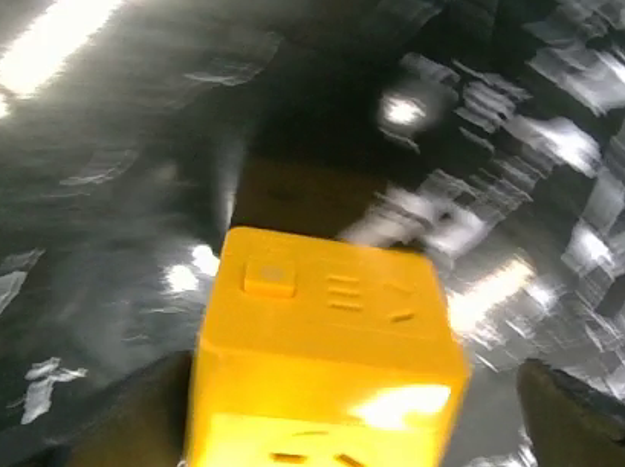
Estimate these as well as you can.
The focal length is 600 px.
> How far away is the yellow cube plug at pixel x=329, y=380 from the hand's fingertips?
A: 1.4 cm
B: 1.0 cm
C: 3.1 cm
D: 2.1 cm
C: 3.1 cm
